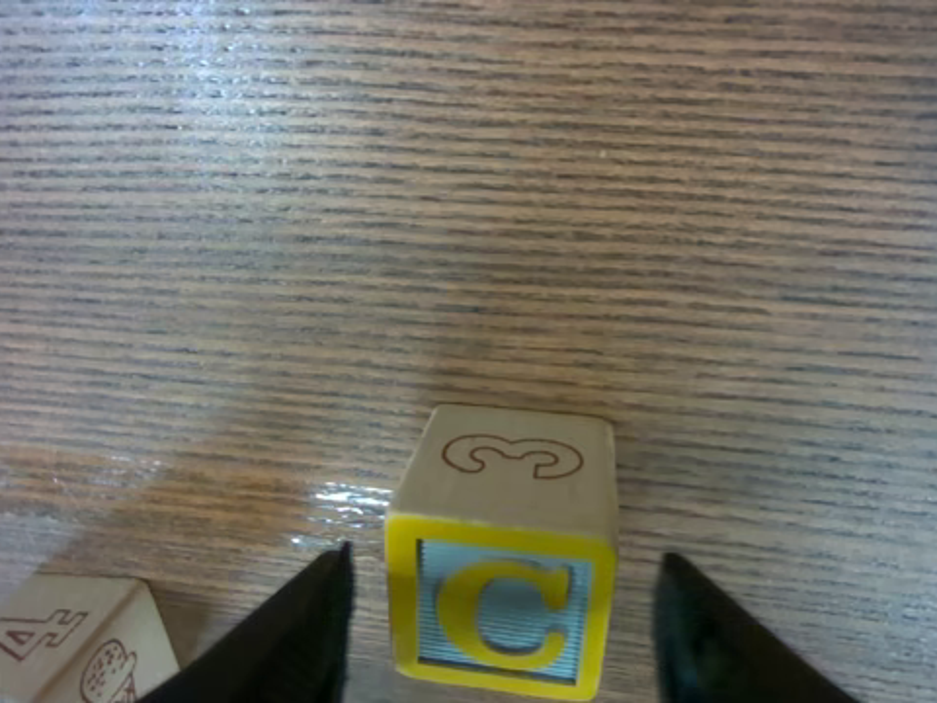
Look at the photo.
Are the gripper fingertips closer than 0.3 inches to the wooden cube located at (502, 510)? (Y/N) N
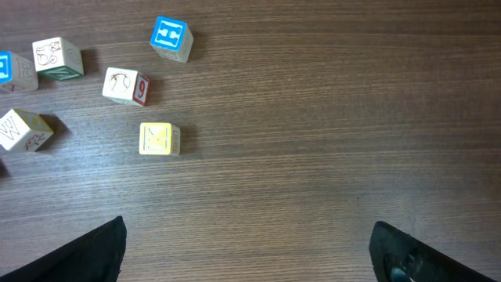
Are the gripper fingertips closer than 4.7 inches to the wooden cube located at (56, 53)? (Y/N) N
